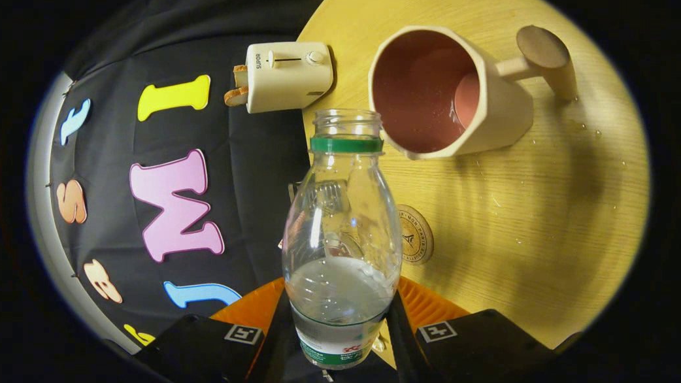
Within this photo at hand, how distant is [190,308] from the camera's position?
0.489m

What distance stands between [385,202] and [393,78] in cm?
10.2

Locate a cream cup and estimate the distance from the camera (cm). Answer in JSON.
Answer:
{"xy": [451, 93], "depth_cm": 15.1}

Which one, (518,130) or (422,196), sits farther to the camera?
(422,196)

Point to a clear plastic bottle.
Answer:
[341,233]

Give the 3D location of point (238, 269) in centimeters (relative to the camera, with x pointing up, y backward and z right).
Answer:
(-27.9, -57.2, -31.6)

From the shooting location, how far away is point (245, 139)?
59.2 centimetres

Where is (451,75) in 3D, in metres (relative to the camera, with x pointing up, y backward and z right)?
(0.108, -0.132, 0.091)

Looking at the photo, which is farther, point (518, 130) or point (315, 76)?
point (315, 76)

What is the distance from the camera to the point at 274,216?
2.035 feet

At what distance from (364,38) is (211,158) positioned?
0.546m

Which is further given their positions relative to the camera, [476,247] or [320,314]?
[476,247]

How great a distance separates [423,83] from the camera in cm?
13.6

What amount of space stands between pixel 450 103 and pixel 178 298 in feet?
2.914

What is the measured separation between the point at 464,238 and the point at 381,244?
15.9 centimetres

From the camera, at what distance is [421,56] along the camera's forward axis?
109mm

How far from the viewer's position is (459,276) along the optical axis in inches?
8.12

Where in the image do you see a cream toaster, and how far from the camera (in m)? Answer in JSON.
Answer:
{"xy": [287, 74], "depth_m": 0.307}

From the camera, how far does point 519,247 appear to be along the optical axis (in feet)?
0.440

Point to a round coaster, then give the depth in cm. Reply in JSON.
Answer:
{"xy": [415, 234], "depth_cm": 26.7}

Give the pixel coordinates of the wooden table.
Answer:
[546, 221]

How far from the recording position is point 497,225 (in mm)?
157
